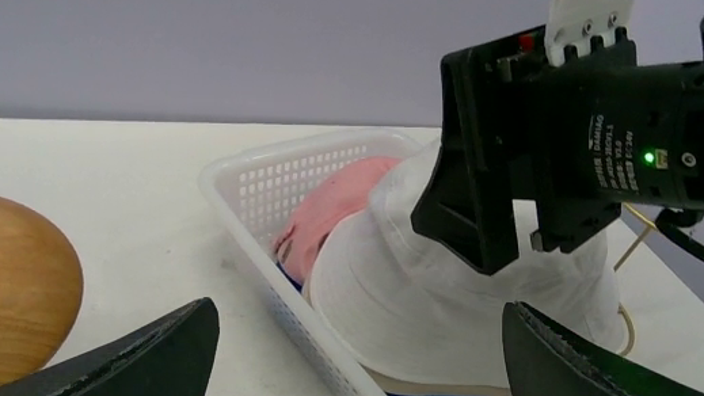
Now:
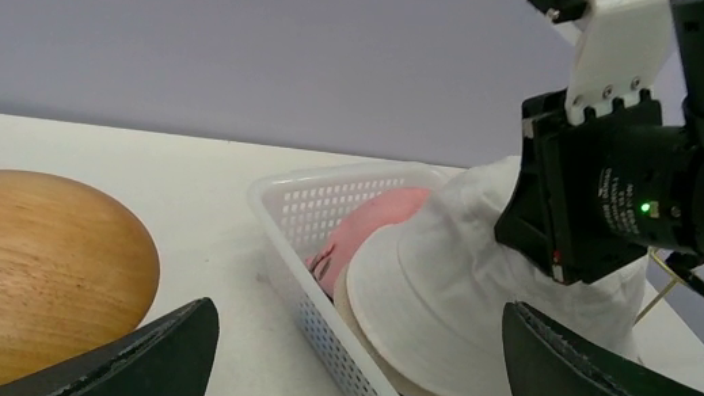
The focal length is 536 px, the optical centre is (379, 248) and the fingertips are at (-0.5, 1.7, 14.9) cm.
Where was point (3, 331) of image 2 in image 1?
out of view
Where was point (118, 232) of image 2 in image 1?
[29, 246]
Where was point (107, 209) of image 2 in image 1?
[16, 222]
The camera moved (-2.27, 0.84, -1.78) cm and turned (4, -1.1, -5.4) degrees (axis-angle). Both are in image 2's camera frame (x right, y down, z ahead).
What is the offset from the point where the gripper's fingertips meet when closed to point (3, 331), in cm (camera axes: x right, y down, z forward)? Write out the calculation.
Match in image 1: out of view, so can't triangulate
Estimated depth ≈ 18.8 cm
Right of the camera ≈ -13.4 cm
Down from the camera ≈ 2.9 cm
From the fingertips = (right, down, depth) − fingertips = (-13.4, 2.9, 18.8) − (-0.5, 1.7, 14.9) = (-12.9, 1.2, 3.9) cm
Would closing now pinch that exact spot? no
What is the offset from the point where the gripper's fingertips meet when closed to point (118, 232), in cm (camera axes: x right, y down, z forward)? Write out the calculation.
Match in image 1: (29, 246)
Lens distortion: small
With the camera's turn undone = (29, 246) rotated by (-4, 1.1, 5.4) degrees = (43, 251)
Disparity in x = 43 − 118 = -75 px
Pixels from centre = 43 − 379 = -336 px
Depth = (focal length × move right − pixels from centre × move ahead) / disparity = (536 × (-2.27) − (-336) × (-1.78)) / (-75) = (-1216.72 − 598.08) / (-75) = -1814.8 / (-75) = 24.2 cm
Right of the camera ≈ -12.0 cm
Down from the camera ≈ -0.7 cm
From the fingertips = (right, down, depth) − fingertips = (-12.0, -0.7, 24.2) − (-0.5, 1.7, 14.9) = (-11.5, -2.4, 9.3) cm
Would closing now pinch that exact spot? no
